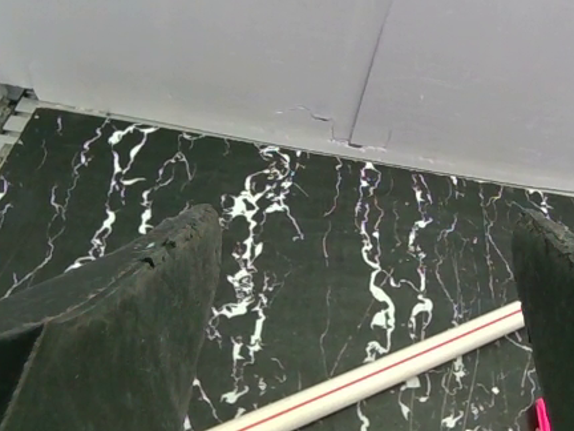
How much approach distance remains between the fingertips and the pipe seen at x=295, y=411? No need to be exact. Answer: 50 mm
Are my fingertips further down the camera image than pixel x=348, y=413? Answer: No
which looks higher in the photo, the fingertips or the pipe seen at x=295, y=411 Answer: The fingertips
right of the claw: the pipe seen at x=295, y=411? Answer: No
